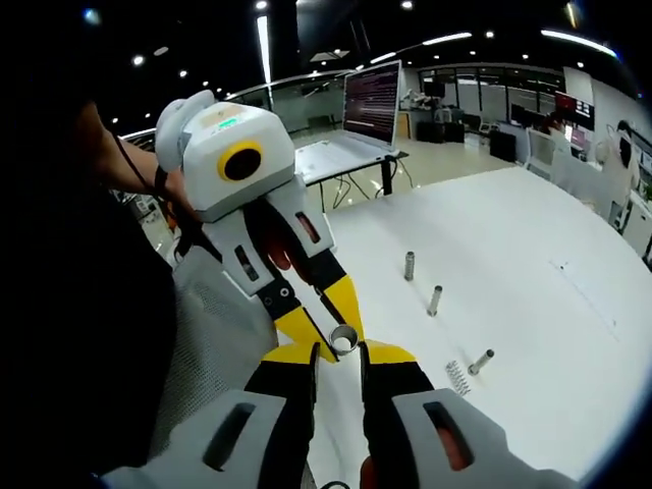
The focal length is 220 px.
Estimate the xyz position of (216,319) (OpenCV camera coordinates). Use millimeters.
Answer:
(-163, 97, 257)

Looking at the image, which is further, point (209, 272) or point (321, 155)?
point (321, 155)

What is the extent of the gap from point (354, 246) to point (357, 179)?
2599mm

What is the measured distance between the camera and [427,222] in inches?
19.14

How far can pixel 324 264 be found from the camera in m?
0.143

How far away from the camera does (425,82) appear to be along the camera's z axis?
12.239 feet

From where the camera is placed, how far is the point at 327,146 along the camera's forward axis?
25.54 inches

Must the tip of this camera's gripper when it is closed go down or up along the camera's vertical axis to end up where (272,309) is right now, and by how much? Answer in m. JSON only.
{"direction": "up", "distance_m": 0.024}

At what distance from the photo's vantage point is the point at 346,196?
2.524 m

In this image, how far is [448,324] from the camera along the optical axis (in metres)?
0.276

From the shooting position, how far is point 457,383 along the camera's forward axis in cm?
20.3

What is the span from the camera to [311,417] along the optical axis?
2.22 inches

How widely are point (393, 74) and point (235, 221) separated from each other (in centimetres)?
50.6

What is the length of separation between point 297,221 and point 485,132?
5.688 meters

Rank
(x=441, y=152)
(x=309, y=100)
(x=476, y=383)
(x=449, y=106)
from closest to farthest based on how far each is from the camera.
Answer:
(x=476, y=383) < (x=441, y=152) < (x=449, y=106) < (x=309, y=100)

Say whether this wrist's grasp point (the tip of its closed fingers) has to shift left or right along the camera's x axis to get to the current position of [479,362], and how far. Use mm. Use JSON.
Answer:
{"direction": "right", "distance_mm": 171}

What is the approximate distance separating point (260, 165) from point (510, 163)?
4682 mm

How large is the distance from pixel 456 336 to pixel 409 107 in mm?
5671

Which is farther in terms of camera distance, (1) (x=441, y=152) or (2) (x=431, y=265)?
(1) (x=441, y=152)

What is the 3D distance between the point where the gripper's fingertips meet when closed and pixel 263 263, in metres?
0.074

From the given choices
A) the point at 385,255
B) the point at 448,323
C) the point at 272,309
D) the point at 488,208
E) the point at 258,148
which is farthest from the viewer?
the point at 488,208

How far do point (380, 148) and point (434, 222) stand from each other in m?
0.238

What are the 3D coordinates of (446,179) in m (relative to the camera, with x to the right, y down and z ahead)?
(1.485, -0.917, 2.476)

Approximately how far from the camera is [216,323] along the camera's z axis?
0.832ft

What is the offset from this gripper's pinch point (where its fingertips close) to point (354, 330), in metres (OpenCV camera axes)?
(0.009, -0.008, 0.010)

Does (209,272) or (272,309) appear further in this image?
(209,272)

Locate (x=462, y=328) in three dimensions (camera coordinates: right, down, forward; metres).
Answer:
(0.189, 0.118, 0.264)
